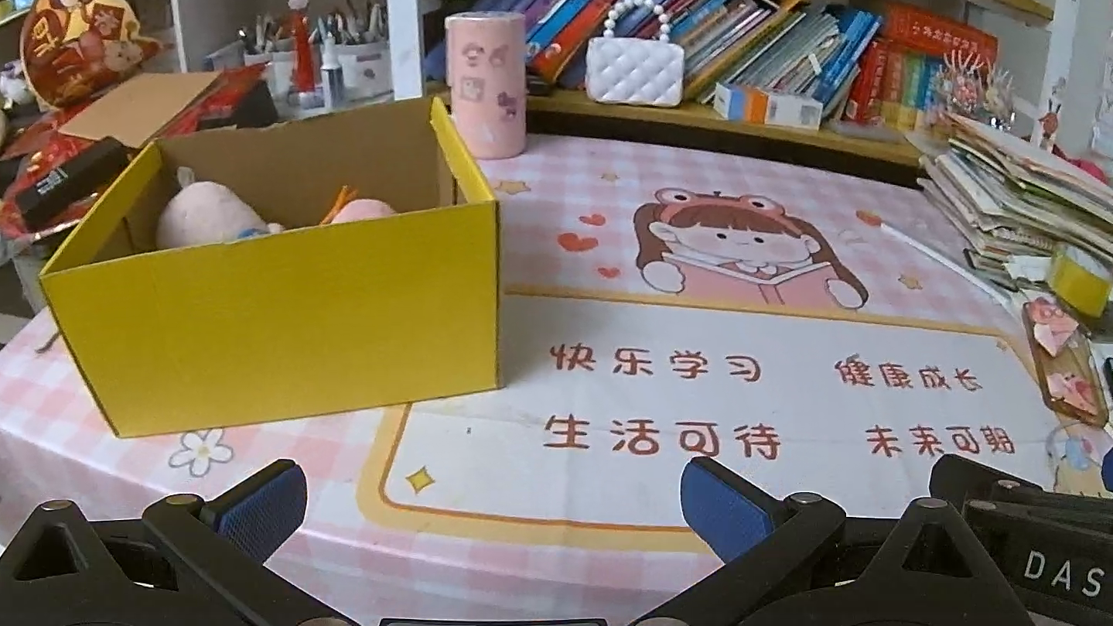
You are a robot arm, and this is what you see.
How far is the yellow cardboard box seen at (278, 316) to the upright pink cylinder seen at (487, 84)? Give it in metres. 0.413 m
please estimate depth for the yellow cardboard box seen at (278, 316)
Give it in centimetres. 26.8 cm
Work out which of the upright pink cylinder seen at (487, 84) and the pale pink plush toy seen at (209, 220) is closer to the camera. the pale pink plush toy
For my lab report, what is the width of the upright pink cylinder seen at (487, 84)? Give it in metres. 0.084 m
